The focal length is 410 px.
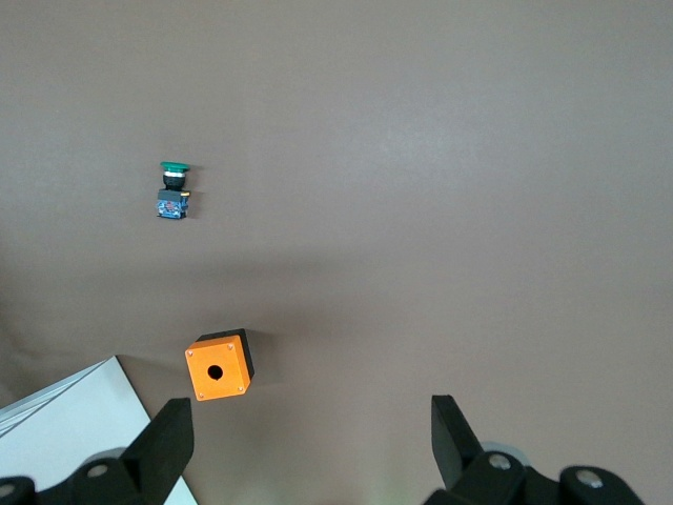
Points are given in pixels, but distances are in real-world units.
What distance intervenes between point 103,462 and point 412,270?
20.90 inches

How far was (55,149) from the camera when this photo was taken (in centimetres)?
59.1

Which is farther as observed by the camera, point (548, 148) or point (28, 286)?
point (28, 286)

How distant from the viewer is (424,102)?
0.57 m

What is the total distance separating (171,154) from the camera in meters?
0.59

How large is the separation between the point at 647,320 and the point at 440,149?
40.9 cm

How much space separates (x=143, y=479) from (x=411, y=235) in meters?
0.52

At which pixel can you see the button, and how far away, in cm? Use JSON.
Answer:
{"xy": [170, 190], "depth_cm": 56.9}

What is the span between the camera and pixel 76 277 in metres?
0.62

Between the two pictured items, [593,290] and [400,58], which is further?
[593,290]

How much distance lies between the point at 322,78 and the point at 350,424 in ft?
1.73

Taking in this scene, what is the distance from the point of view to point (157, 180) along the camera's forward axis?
1.952 ft

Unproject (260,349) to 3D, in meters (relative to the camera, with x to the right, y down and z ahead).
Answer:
(-0.122, 0.149, 0.633)

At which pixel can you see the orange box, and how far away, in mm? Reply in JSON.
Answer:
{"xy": [220, 367], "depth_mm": 583}

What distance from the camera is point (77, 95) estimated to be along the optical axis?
0.58 meters

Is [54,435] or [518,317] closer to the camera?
[54,435]

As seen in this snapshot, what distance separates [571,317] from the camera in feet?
2.01

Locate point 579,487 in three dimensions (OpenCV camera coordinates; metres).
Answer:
(0.055, 0.053, 0.092)

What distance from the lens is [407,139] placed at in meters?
0.58
